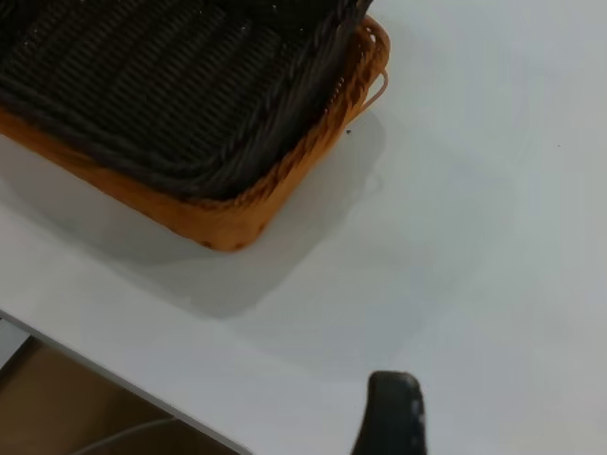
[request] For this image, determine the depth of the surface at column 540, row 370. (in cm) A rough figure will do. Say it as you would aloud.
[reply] Fifty-one centimetres
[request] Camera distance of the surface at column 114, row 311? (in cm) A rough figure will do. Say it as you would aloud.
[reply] Fifty-four centimetres
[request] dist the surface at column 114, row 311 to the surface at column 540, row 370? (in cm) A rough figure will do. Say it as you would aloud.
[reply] Twenty-seven centimetres
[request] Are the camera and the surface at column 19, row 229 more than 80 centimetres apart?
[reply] No
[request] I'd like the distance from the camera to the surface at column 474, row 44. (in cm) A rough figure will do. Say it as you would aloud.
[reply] Sixty-six centimetres
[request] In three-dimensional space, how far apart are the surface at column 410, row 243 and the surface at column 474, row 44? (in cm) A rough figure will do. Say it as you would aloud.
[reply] Twenty centimetres
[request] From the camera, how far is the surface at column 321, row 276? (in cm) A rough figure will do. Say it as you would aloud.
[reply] Fifty-five centimetres
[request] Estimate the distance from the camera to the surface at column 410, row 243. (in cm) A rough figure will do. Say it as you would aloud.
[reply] Fifty-six centimetres
